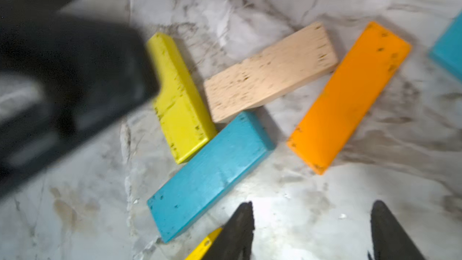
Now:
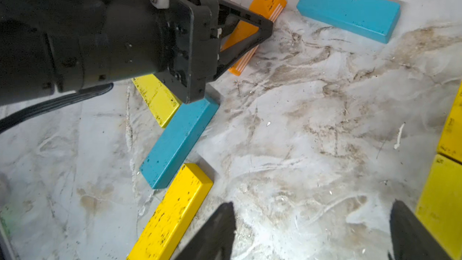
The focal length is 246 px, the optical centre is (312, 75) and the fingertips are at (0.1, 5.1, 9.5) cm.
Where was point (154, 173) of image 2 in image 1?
[170, 222]
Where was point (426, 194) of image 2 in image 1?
out of view
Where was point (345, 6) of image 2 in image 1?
out of view
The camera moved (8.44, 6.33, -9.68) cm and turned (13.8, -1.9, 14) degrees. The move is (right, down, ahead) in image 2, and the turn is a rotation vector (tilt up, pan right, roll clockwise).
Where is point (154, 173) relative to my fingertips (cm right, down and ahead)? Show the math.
Same point in image 1: (170, 222)
Lens distortion: small
Without the rotation = (170, 222) rotated by (-13.8, 1.9, -14) degrees = (206, 353)
Parallax in y = 353 - 173 = 180 px
Pixels from centre = 353 - 75 = 278 px
Depth = (focal length * move down - pixels from centre * move ahead) / parallax = (246 * 6.33 - 278 * (-9.68)) / 180 = (1557.18 - (-2691.04)) / 180 = 4248.22 / 180 = 23.6 cm
Right of the camera: about -15.1 cm
Down from the camera: about 8.8 cm
From the fingertips = (right, down, depth) - fingertips = (-15.1, 8.8, 23.6) - (0.1, 5.1, 9.5) = (-15.2, 3.7, 14.1) cm
Between the fingers? no
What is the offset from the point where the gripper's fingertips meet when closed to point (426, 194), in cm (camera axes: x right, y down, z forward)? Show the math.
Same point in image 1: out of view, so can't triangulate
Estimated depth: about 15.3 cm
Right of the camera: about 7.1 cm
Down from the camera: about 6.9 cm
From the fingertips = (right, down, depth) - fingertips = (7.1, 6.9, 15.3) - (0.1, 5.1, 9.5) = (7.0, 1.8, 5.8) cm
Between the fingers? no
